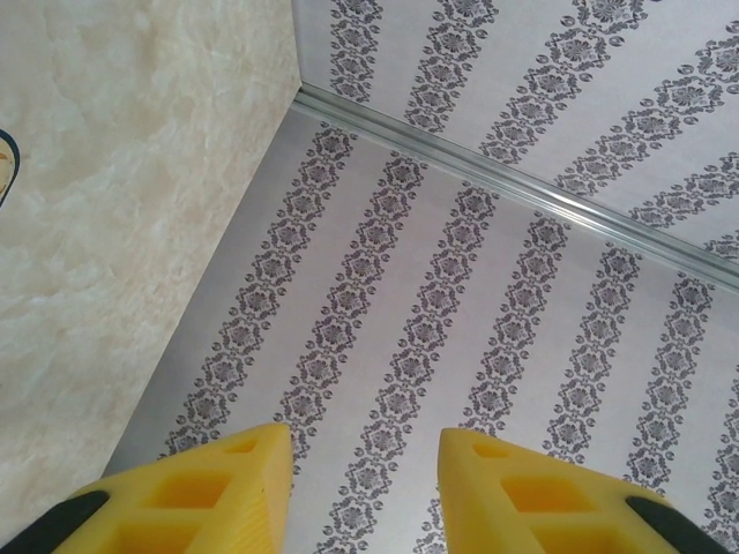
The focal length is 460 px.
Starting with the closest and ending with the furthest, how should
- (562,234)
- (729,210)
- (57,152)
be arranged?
(57,152), (729,210), (562,234)

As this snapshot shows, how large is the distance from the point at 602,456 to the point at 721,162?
45.6 centimetres

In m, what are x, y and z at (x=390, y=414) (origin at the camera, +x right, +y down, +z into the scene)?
(0.045, 0.208, 0.703)

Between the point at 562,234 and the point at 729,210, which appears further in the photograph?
the point at 562,234

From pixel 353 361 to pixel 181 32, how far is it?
49.8 centimetres

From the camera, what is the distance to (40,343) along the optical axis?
1.184 feet

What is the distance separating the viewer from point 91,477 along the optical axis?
56.0 cm

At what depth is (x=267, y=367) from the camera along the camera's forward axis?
0.706 meters

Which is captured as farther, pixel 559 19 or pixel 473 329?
pixel 473 329

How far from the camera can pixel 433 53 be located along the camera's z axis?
0.600 m

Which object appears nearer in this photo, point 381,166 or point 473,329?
point 473,329

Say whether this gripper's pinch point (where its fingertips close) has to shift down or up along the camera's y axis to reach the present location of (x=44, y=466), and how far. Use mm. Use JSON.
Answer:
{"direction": "down", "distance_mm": 149}

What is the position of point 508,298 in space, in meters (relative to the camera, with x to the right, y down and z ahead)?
(0.243, 0.029, 0.752)

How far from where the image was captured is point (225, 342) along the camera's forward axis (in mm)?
708

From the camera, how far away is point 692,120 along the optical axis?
53.3 cm

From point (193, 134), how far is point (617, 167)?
58.3 cm

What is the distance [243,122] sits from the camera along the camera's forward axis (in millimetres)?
566

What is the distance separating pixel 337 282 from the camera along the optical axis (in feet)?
2.433

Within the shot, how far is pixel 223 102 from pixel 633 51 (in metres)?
0.445

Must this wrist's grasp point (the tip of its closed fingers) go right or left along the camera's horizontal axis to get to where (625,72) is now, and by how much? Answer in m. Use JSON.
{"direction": "right", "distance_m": 0.298}

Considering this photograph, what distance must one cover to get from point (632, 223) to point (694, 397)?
0.302 m

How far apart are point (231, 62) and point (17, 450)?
0.418 m

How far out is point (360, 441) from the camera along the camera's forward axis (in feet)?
2.272

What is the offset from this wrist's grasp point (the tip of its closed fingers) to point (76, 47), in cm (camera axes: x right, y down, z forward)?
(-17.7, -17.8, 18.4)

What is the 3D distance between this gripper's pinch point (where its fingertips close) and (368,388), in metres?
0.630

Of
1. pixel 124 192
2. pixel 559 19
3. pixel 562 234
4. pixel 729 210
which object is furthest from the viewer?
pixel 562 234

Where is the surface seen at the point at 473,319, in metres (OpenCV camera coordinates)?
(0.183, 0.062, 0.742)
